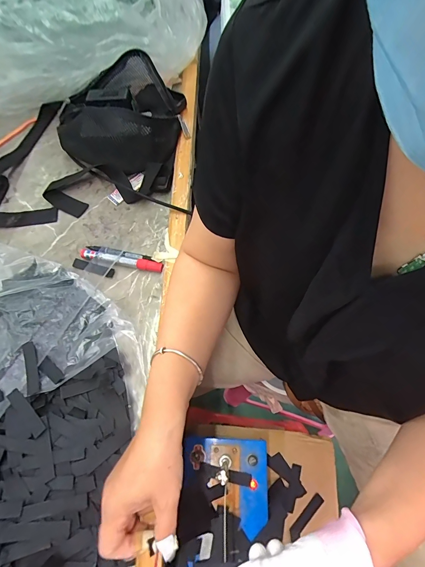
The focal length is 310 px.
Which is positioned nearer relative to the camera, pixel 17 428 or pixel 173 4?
pixel 17 428

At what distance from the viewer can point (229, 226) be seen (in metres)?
0.31

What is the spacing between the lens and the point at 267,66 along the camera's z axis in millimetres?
194

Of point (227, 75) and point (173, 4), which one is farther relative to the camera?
point (173, 4)

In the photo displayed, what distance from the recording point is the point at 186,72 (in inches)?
25.07

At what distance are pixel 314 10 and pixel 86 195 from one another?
477 millimetres

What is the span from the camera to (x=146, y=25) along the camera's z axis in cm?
56.0

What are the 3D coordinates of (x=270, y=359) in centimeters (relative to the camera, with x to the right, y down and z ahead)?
(8.3, 10.9, 44.6)

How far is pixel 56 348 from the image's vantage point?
1.417ft

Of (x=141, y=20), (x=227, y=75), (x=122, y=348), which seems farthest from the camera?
(x=141, y=20)

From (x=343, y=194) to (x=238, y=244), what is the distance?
135mm

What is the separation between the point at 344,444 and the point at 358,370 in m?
0.33

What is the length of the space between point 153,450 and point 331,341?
192mm

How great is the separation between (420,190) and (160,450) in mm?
290

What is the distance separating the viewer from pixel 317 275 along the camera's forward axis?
9.76 inches

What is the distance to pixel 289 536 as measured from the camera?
488 millimetres

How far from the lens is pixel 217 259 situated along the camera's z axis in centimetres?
36.0

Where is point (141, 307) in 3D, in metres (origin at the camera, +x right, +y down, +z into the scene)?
(-0.106, 0.036, 0.467)

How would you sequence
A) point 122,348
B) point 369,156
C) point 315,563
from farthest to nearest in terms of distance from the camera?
point 122,348
point 315,563
point 369,156

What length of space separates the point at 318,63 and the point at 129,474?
34.6cm

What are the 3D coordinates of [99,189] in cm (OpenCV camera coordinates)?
(-20.2, -16.9, 56.1)

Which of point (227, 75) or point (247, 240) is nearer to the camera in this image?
point (227, 75)

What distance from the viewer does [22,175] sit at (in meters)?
0.58
